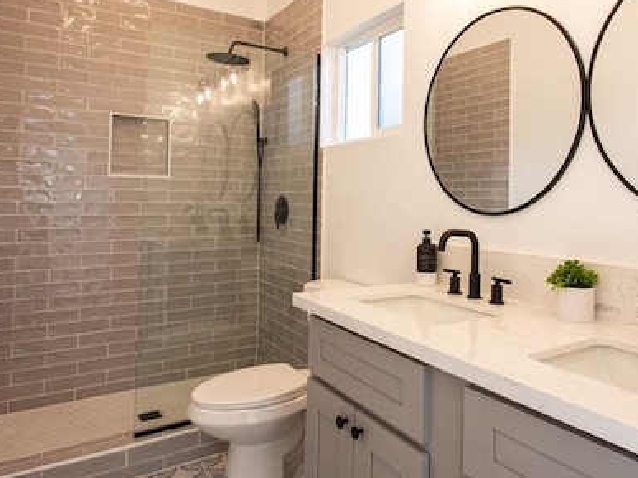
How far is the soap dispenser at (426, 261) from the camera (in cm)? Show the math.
Endpoints: (427, 229), (427, 285)
Physical size ≈ 20.9 cm
Size in the image = 285 − 229 = 56 px
Focal length ≈ 480 px
Distance = focal length × physical size ÷ size in the image = 480 × 20.9 ÷ 56 = 179.1 cm
